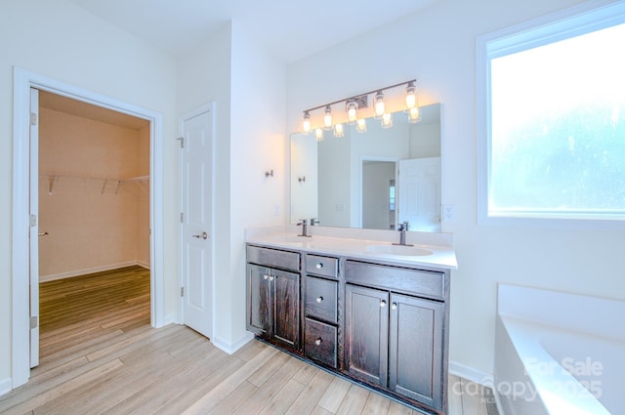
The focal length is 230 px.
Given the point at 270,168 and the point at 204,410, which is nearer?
the point at 204,410

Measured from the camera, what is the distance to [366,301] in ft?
4.94

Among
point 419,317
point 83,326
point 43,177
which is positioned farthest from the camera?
point 43,177

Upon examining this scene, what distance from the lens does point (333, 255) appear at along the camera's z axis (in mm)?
1634

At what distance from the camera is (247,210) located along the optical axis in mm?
2139

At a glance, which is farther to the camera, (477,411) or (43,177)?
(43,177)

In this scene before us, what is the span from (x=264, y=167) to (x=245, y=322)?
4.80 ft

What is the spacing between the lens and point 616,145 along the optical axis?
4.51 feet

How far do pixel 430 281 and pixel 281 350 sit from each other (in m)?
1.39

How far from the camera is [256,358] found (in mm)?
1901

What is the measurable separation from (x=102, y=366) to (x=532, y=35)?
3836mm

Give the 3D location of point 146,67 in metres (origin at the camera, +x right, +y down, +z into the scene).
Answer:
(-1.62, -1.37, 2.29)

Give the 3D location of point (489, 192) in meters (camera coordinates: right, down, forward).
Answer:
(1.23, -0.10, 1.62)

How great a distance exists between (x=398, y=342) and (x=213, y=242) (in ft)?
5.40

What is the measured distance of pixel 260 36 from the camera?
214 cm

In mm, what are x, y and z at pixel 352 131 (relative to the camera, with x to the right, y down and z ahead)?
(374, -720, 2209)

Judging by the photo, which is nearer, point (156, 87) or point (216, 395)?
point (216, 395)

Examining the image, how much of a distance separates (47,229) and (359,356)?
4.91m

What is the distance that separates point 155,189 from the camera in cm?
235

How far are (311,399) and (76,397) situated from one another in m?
1.50

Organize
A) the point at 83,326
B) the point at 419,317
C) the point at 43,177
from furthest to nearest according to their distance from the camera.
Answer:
the point at 43,177 > the point at 83,326 > the point at 419,317

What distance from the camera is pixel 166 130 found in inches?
95.7

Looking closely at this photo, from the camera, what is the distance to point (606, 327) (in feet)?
4.22
